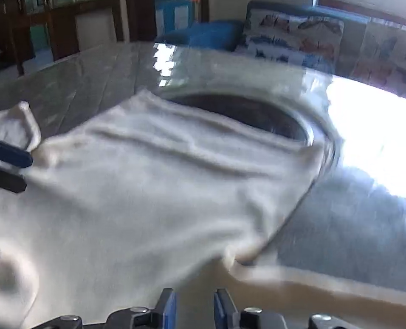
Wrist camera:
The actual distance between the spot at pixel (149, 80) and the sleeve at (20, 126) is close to 24.2 cm.
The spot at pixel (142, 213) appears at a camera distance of 25.6 cm.
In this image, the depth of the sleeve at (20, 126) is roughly 43.6 cm.
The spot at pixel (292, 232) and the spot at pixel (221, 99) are 28.9 cm apart.
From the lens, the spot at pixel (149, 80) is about 56.4 cm away.
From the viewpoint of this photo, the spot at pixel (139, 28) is 273.1 cm away.
